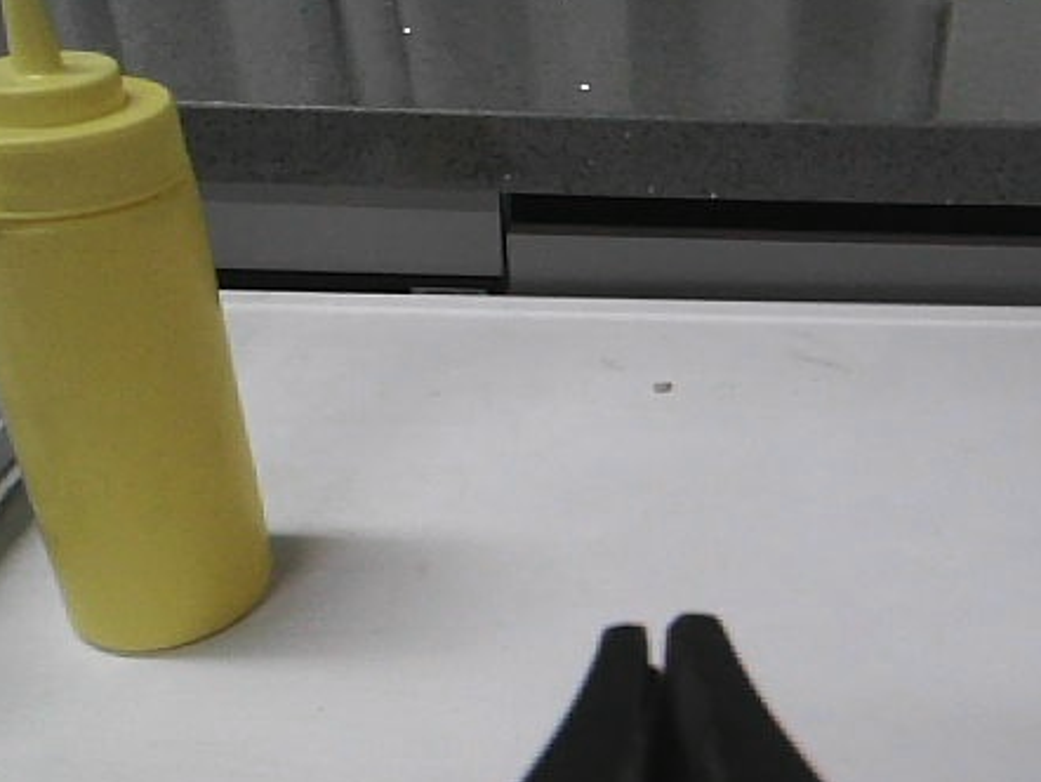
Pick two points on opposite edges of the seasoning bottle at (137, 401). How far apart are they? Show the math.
Actual span ≈ 17.5 cm
Edges: (7, 54), (223, 629)
Span in the image = sqrt((223 - 7)^2 + (629 - 54)^2) = 614 px
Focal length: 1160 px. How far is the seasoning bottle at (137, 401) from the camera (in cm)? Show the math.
Distance = focal length * actual span / span in the image = 1160 * 17.5 / 614 = 33.1 cm
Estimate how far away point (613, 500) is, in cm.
43.2
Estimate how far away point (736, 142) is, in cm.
54.0
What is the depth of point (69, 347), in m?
0.303
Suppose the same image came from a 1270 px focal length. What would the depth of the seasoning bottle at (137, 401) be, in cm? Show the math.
Distance = focal length * actual span / span in the image = 1270 * 17.5 / 614 = 36.2 cm
